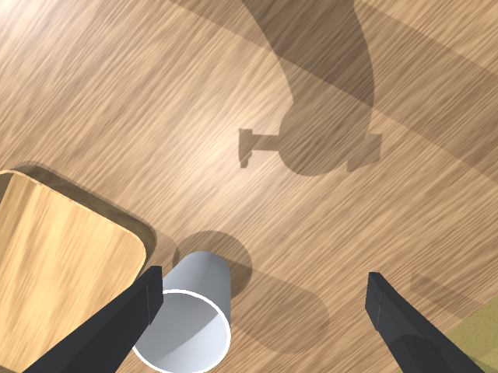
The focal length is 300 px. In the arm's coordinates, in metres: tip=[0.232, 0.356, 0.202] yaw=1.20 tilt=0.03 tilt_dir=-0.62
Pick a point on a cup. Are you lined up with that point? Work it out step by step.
Cup: pixel (190, 318)
Going straight down, the gripper lands at: (270, 187)
Error right in the image ≈ -0.083 m
Error up in the image ≈ -0.144 m
Image right, in the arm's axes = (cos(yaw), sin(yaw)) = (cos(1.20), sin(1.20)) = (0.362, 0.932)
Image up, in the arm's axes = (-sin(yaw), cos(yaw)) = (-0.932, 0.362)
Move = error right × image right + error up × image up = -0.083 × (0.362, 0.932) + (-0.144) × (-0.932, 0.362) = (0.104, -0.129) m
New position = tip + move = (0.232, 0.356) + (0.104, -0.129) = (0.336, 0.227) m
Length of the move = √(0.104² + (-0.129)²) = 0.166 m
Lined up (within 0.02 m)? 0.166 ≥ 0.02, so no
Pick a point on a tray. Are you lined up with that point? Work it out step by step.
Tray: pixel (35, 270)
Going straight down, the gripper lands at: (270, 187)
Error right in the image ≈ -0.272 m
Error up in the image ≈ -0.110 m
Image right, in the arm's axes = (cos(yaw), sin(yaw)) = (cos(1.20), sin(1.20)) = (0.362, 0.932)
Image up, in the arm's axes = (-sin(yaw), cos(yaw)) = (-0.932, 0.362)
Move = error right × image right + error up × image up = -0.272 × (0.362, 0.932) + (-0.110) × (-0.932, 0.362) = (0.004, -0.293) m
New position = tip + move = (0.232, 0.356) + (0.004, -0.293) = (0.236, 0.063) m
Length of the move = √(0.004² + (-0.293)²) = 0.293 m
Lined up (within 0.02 m)? 0.293 ≥ 0.02, so no
